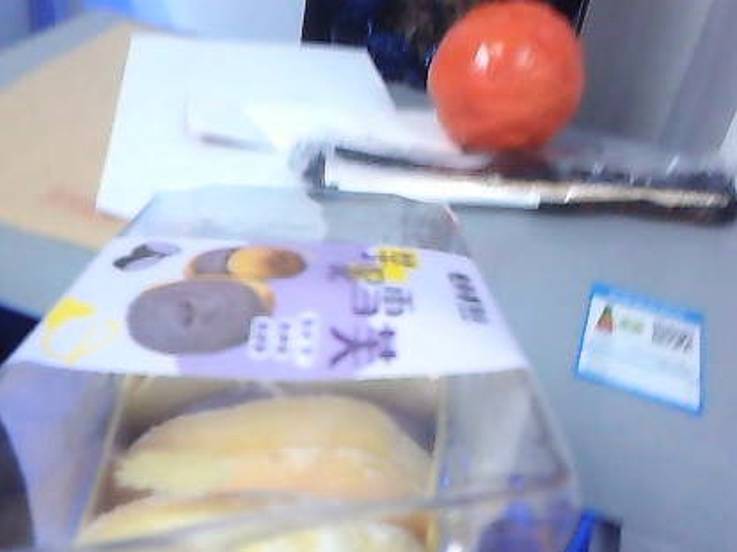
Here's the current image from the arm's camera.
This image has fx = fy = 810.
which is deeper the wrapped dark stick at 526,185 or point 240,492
the wrapped dark stick at 526,185
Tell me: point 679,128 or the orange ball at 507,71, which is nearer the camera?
the orange ball at 507,71
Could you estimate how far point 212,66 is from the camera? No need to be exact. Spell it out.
forty-seven centimetres
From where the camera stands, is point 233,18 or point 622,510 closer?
point 622,510
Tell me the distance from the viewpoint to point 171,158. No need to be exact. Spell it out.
thirty-eight centimetres
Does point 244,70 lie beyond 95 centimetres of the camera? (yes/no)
no
